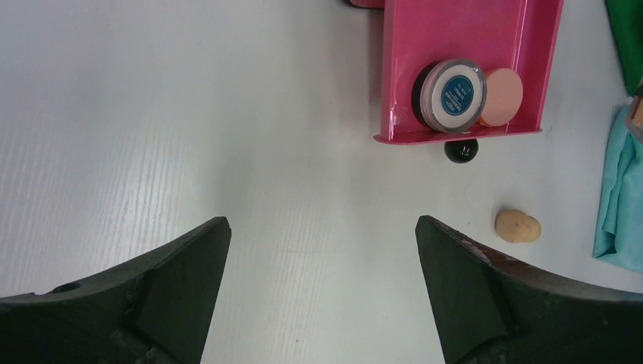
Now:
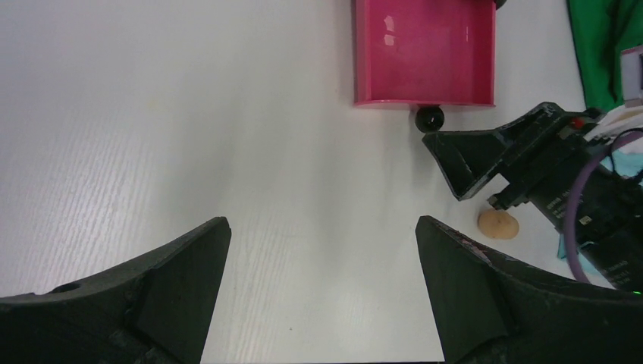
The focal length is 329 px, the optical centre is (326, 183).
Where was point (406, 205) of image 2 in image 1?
[413, 212]
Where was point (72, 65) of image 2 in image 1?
[72, 108]
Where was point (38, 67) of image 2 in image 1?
[43, 113]
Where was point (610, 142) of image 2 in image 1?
moved
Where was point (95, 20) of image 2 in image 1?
[90, 63]
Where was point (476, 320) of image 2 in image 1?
on the gripper
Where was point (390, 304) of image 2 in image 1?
[400, 313]
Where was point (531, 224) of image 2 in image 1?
[560, 222]
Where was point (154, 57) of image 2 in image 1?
[146, 91]
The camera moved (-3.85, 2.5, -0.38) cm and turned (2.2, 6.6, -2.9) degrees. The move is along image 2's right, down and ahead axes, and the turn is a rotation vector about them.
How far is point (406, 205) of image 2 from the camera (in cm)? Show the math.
In image 1: (413, 212)
Lens distortion: small
With the camera's turn undone = (413, 212) rotated by (-2.2, -6.6, 2.9) degrees = (372, 227)
Disparity in x = 372 − 406 = -34 px
Pixels from centre = 372 − 326 = 46 px
Depth = (focal length × move right − pixels from centre × move ahead) / disparity = (329 × (-3.85) − 46 × (-0.38)) / (-34) = (-1266.65 − (-17.48)) / (-34) = -1249.17 / (-34) = 36.7 cm
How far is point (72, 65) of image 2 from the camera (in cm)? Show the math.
In image 1: (72, 108)
Lens distortion: small
With the camera's turn undone = (72, 108) rotated by (-2.2, -6.6, 2.9) degrees = (13, 99)
Disparity in x = 13 − 72 = -59 px
Pixels from centre = 13 − 326 = -313 px
Depth = (focal length × move right − pixels from centre × move ahead) / disparity = (329 × (-3.85) − (-313) × (-0.38)) / (-59) = (-1266.65 − 118.94) / (-59) = -1385.59 / (-59) = 23.5 cm
